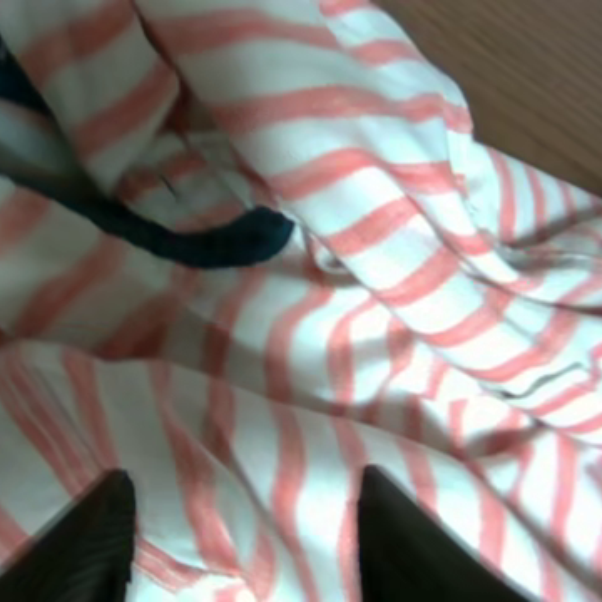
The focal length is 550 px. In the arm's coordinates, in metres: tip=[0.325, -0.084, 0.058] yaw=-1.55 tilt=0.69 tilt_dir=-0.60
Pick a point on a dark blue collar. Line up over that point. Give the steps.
Dark blue collar: at (198, 243)
Going straight down, the gripper lands at: (145, 448)
Gap right in the image ≈ 0.016 m
Gap up in the image ≈ 0.056 m
Image right, in the arm's axes = (cos(yaw), sin(yaw)) = (cos(-1.55), sin(-1.55)) = (0.021, -1.000)
Image up, in the arm's axes = (-sin(yaw), cos(yaw)) = (1.000, 0.021)
Move = gap right * image right + gap up * image up = 0.016 * (0.021, -1.000) + 0.056 * (1.000, 0.021) = (0.056, -0.015) m
Goal = tip + move = (0.325, -0.084) + (0.056, -0.015) = (0.381, -0.099) m
Distance to move = sqrt(0.056^2 + (-0.015)^2) = 0.058 m
Already lined up (within 0.02 m)? 0.058 >= 0.02, so no
